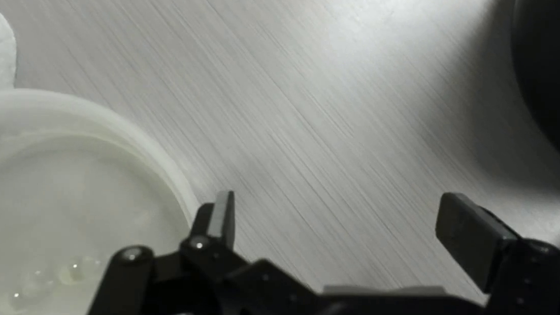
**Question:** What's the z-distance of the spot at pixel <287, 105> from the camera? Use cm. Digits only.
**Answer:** 28.8

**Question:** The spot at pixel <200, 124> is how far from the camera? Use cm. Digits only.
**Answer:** 29.5

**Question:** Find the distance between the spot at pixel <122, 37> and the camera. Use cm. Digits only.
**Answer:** 30.8

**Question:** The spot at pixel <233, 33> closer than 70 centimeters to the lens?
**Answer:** Yep

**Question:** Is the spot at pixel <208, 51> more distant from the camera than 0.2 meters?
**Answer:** Yep

